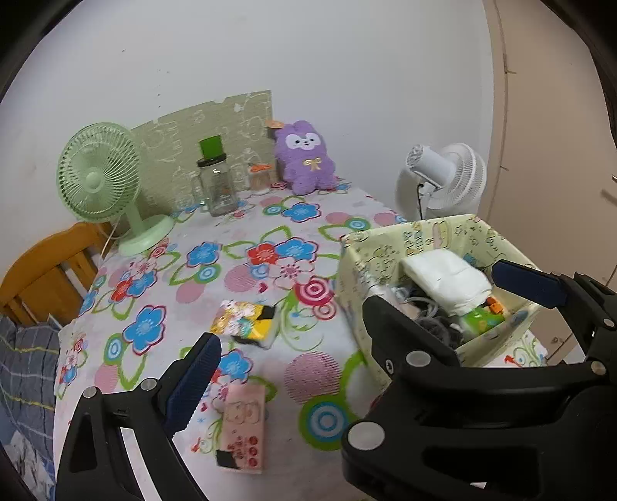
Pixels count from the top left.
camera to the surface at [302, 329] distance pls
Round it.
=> The depth of the surface at [302, 329] is 27 cm.
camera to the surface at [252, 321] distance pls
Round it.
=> The depth of the surface at [252, 321] is 25 cm.
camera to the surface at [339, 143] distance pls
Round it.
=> The depth of the surface at [339, 143] is 67 cm.
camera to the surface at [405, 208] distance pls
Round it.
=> The depth of the surface at [405, 208] is 92 cm.
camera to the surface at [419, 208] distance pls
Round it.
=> The depth of the surface at [419, 208] is 74 cm.
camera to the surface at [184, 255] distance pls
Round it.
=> The depth of the surface at [184, 255] is 42 cm.
